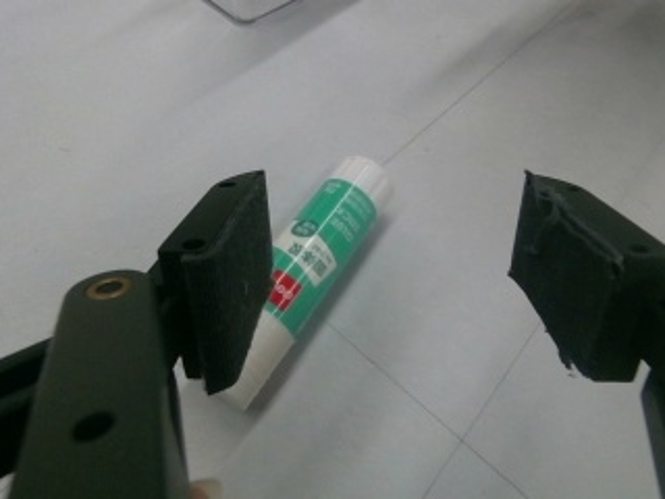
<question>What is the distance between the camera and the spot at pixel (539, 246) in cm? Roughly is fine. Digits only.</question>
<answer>9</answer>
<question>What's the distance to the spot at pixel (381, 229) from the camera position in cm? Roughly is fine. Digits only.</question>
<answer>18</answer>
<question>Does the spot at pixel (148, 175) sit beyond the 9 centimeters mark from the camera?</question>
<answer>Yep</answer>
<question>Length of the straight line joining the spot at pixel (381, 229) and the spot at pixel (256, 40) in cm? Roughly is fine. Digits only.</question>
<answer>13</answer>
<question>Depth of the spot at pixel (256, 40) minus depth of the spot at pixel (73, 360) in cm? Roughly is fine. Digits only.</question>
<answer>17</answer>
